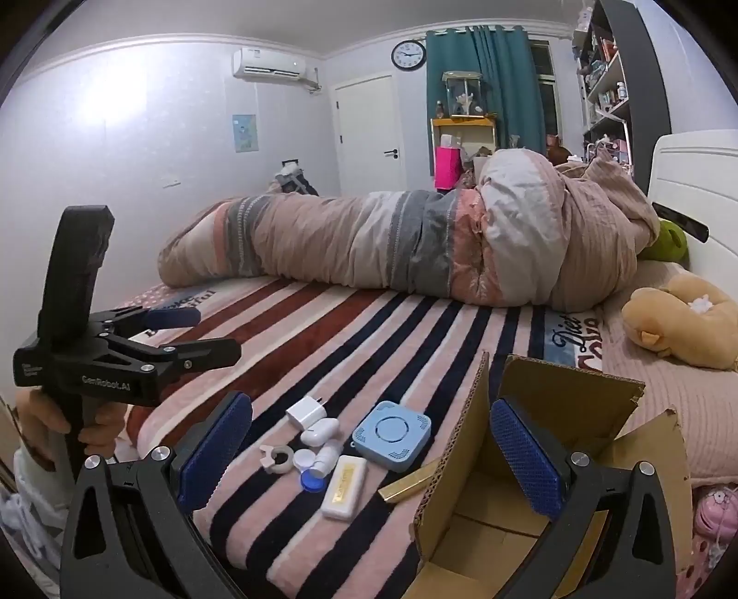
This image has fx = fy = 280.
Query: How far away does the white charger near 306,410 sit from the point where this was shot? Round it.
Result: 38 centimetres
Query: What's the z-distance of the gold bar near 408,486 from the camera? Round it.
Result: 27 centimetres
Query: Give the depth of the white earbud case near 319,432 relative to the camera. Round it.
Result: 35 centimetres
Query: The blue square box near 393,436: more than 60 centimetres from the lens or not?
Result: No
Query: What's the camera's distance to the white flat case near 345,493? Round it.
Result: 27 centimetres
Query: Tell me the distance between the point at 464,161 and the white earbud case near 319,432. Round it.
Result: 277 centimetres
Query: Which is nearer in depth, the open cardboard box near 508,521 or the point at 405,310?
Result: The open cardboard box near 508,521
